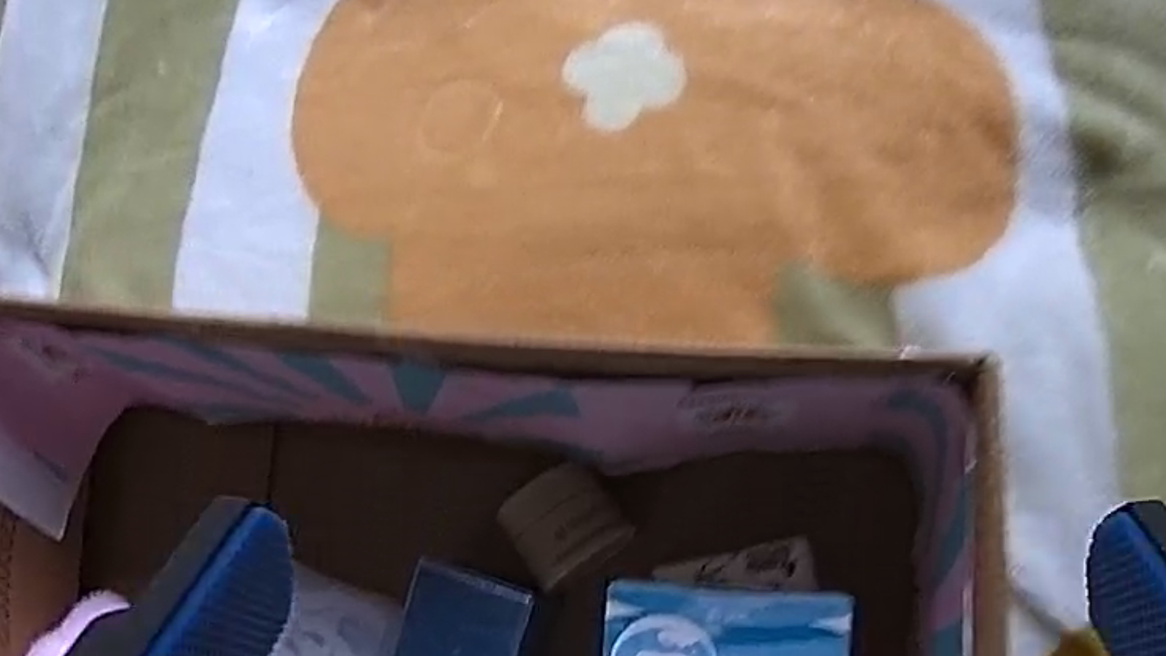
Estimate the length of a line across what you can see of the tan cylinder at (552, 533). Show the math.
Actual span ≈ 3.3 cm
Opposite edges: (519, 556), (609, 495)
Apparent span = √((609 - 519)² + (556 - 495)²) = 109 px
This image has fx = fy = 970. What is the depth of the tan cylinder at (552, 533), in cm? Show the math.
Depth = focal length × actual span / apparent span = 970 × 3.3 / 109 = 29.4 cm
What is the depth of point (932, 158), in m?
0.33
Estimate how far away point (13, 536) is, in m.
0.27
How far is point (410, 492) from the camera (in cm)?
30.8
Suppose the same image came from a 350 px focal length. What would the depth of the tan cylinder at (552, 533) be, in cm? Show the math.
Depth = focal length × actual span / apparent span = 350 × 3.3 / 109 = 10.6 cm
